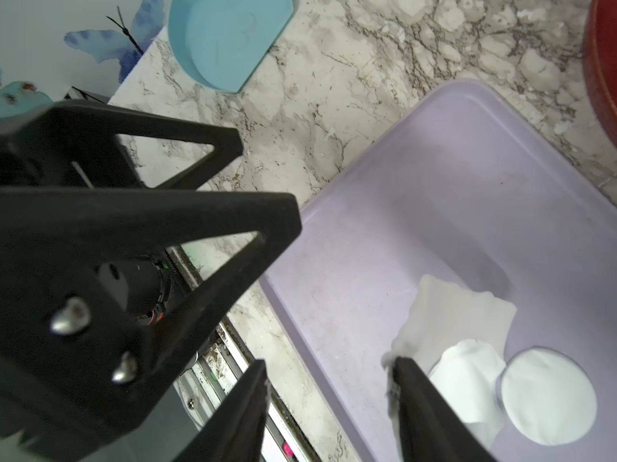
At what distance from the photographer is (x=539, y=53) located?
0.209m

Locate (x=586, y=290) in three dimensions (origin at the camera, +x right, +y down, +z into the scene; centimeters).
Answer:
(21.4, 4.3, 18.4)

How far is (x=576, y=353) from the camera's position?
7.22 inches

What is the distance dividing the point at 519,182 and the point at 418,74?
0.130 m

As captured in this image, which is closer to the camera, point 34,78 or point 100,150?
point 100,150

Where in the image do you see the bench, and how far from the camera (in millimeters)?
(354, 59), 265 millimeters

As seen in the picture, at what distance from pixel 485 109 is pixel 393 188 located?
100mm

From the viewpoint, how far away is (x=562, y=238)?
192 millimetres

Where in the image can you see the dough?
[462, 316]

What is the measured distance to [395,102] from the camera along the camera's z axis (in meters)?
0.247

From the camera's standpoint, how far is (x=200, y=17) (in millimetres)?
328

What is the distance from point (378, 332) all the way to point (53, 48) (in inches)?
20.43

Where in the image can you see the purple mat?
[434, 191]

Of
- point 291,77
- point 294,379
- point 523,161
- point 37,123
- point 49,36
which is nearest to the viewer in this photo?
point 37,123

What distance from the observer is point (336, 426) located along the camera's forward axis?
0.798 feet

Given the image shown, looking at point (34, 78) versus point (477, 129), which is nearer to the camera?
point (477, 129)

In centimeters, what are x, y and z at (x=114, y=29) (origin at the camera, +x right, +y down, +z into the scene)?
(-27.3, -26.7, 38.3)

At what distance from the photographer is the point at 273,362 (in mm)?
270

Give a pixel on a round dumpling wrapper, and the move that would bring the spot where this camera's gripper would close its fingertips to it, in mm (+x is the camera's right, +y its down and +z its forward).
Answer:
(547,395), offset (177, 68, 91)

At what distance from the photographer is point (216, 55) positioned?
1.045 ft

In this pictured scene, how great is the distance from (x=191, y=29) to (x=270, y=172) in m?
0.206
